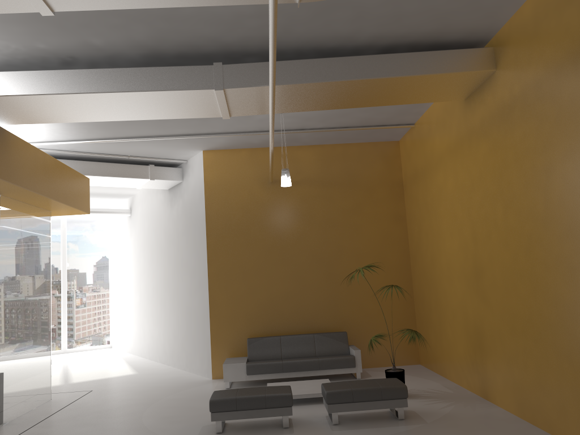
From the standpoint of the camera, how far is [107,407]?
7.79 m

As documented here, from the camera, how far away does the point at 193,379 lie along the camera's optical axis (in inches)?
382

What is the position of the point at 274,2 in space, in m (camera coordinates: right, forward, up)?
(-0.11, 3.64, 1.56)

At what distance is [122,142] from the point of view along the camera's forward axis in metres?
9.29

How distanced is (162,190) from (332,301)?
5175 millimetres

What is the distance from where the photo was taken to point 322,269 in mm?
9957

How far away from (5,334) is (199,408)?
300 cm

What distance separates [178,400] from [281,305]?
2741 millimetres

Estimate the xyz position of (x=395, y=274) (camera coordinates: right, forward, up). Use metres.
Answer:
(2.09, 10.01, -1.13)

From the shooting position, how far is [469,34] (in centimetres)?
591

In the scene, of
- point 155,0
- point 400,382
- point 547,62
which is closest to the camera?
point 155,0

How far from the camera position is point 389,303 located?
32.6 feet

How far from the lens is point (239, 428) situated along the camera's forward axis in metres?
6.19

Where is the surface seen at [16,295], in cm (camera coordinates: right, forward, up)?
(-417, 765, -120)

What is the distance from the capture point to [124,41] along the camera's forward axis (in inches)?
219

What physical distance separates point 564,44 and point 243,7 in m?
3.07

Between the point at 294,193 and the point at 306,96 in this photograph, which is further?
the point at 294,193

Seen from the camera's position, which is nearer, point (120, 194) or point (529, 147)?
point (529, 147)

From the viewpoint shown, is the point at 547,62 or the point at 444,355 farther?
the point at 444,355

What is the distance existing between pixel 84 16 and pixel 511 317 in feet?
18.9

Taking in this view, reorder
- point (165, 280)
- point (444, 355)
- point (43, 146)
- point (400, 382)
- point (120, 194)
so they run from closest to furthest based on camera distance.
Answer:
point (400, 382), point (444, 355), point (43, 146), point (165, 280), point (120, 194)

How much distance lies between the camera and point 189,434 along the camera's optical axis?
6085 mm

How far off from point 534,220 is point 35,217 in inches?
297
